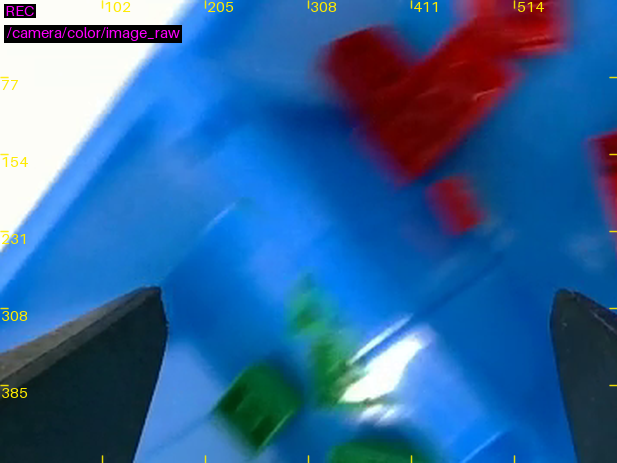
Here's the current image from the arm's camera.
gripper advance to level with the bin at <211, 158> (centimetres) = 7.5
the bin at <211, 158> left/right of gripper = left
